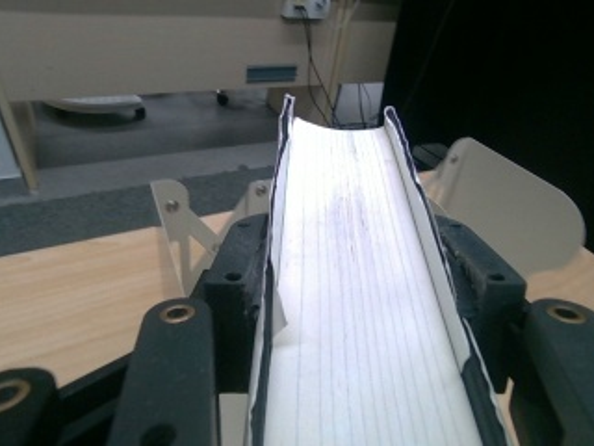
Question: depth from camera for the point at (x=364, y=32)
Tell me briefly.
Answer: Roughly 1.61 meters from the viewpoint.

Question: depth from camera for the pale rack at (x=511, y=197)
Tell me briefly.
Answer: Roughly 0.36 meters from the viewpoint.

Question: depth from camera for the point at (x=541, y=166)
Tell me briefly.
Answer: Roughly 1.29 meters from the viewpoint.

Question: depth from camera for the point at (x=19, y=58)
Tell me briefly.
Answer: Roughly 1.22 meters from the viewpoint.

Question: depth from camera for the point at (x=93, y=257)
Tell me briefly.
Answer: Roughly 0.43 meters from the viewpoint.

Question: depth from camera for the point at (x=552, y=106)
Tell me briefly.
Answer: Roughly 1.23 meters from the viewpoint.

